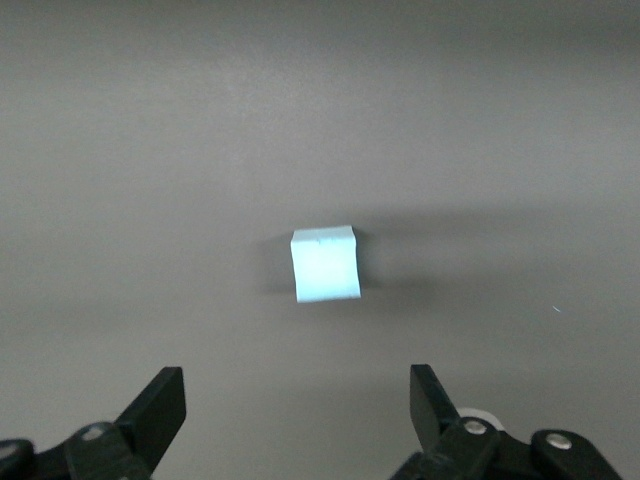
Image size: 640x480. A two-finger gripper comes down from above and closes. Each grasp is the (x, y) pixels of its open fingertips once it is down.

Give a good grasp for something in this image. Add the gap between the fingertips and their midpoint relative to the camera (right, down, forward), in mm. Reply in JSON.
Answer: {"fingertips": [[286, 265], [364, 257]], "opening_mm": 79, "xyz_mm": [2, 17, 390]}

